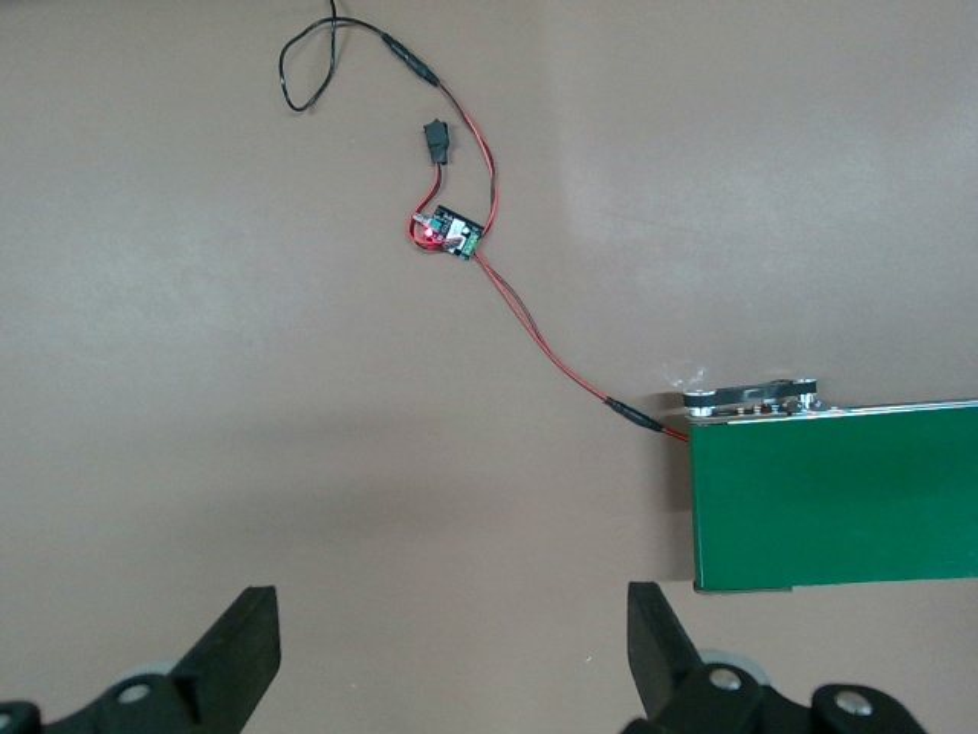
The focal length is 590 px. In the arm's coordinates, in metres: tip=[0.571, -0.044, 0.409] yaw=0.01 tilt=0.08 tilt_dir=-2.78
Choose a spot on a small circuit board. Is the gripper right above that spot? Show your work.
Small circuit board: at (448, 233)
Going straight down, the gripper lands at: (515, 387)
Error right in the picture ≈ -0.061 m
Error up in the picture ≈ 0.149 m
Picture right, in the arm's axes = (cos(yaw), sin(yaw)) = (cos(0.01), sin(0.01)) = (1.000, 0.010)
Picture up, in the arm's axes = (-sin(yaw), cos(yaw)) = (-0.010, 1.000)
Move = error right * picture right + error up * picture up = -0.061 * (1.000, 0.010) + 0.149 * (-0.010, 1.000) = (-0.062, 0.148) m
New position = tip + move = (0.571, -0.044) + (-0.062, 0.148) = (0.509, 0.104) m
Distance to move = sqrt((-0.062)^2 + 0.148^2) = 0.160 m
Lined up (within 0.02 m)? 0.160 >= 0.02, so no
